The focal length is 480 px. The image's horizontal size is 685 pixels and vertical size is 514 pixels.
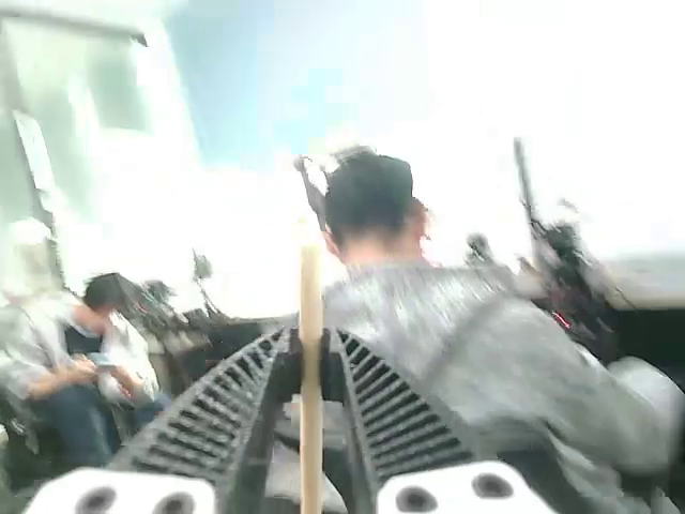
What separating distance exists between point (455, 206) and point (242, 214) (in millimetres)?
1232

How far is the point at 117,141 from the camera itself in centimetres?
275.0

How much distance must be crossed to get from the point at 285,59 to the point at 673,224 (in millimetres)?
1791

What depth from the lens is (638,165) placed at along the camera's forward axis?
1528 mm

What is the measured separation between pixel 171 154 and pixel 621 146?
7.684 ft

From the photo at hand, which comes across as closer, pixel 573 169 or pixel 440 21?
pixel 573 169

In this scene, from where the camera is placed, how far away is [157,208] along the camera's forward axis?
2.80 m

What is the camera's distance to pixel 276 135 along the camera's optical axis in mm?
2478

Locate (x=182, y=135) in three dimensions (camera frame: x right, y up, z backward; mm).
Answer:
(-924, 691, -2917)

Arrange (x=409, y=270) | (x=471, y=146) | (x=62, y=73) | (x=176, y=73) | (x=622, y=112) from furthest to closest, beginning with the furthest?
1. (x=176, y=73)
2. (x=62, y=73)
3. (x=471, y=146)
4. (x=622, y=112)
5. (x=409, y=270)

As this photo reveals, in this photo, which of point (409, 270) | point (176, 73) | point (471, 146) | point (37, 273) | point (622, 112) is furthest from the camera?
point (176, 73)

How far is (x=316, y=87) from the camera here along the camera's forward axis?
2294 millimetres

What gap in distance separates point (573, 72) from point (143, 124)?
2.30 m

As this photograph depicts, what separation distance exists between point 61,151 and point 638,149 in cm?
259.6

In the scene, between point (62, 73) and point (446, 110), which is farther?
point (62, 73)

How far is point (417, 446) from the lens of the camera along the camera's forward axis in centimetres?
8.6

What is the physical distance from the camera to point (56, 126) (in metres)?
2.55

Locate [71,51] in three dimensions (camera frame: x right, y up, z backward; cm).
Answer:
(-146.4, 109.6, -268.5)

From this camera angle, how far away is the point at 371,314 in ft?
1.83

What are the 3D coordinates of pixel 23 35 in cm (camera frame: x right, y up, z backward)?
(-163.8, 112.2, -252.9)

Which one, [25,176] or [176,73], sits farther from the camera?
[176,73]

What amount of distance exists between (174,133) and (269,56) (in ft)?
2.72

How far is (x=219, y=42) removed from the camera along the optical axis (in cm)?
265.3
